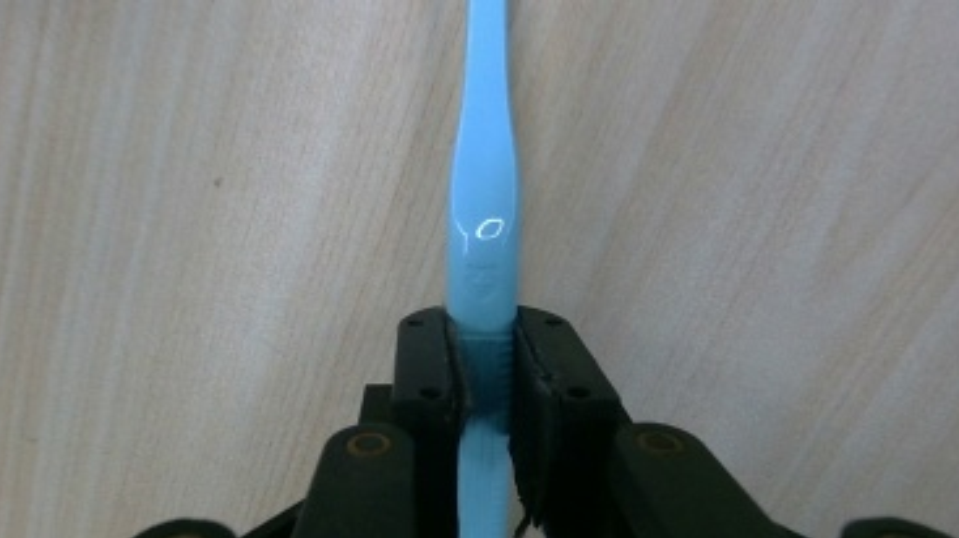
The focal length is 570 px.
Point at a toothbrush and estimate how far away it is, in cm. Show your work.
Pixel: (482, 225)
Opposite edges: (447, 313), (515, 313)
Apparent size = 515 - 447 = 68 px
True size: about 1.1 cm
Depth = focal length * true size / apparent size = 570 * 1.1 / 68 = 9.2 cm
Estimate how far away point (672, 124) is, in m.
0.107
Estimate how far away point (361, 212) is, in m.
0.114
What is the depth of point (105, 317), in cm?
12.3
